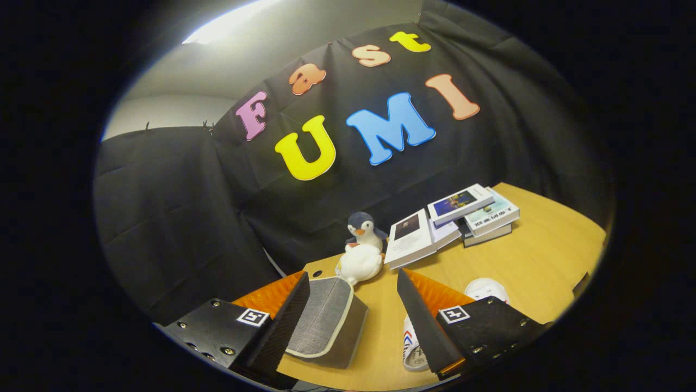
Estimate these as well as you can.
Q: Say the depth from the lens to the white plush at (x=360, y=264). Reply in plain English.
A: The camera is 56.2 centimetres from the white plush at (x=360, y=264).
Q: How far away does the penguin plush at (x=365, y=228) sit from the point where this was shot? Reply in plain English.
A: I'd say 65.2 centimetres.
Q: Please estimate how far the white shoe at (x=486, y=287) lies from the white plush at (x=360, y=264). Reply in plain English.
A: About 40.2 centimetres.
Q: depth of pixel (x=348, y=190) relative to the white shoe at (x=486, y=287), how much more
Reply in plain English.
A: 66.0 centimetres, approximately.
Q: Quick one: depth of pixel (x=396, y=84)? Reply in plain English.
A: Looks like 71.8 centimetres.
